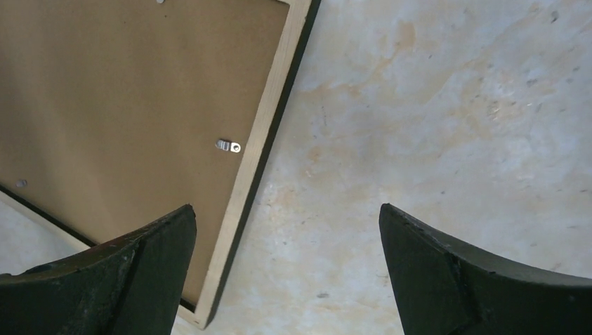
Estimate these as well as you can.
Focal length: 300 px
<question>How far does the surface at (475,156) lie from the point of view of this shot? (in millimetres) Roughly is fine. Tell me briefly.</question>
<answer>Its depth is about 219 mm.</answer>
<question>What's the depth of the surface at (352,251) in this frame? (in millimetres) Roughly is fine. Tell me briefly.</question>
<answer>About 265 mm.</answer>
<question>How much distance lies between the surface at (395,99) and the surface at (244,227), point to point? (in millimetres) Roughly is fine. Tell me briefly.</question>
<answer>Close to 179 mm.</answer>
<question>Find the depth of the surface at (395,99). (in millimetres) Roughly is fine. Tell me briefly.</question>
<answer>Its depth is about 229 mm.</answer>
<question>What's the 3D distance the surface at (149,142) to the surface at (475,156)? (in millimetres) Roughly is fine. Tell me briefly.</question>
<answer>approx 288 mm</answer>
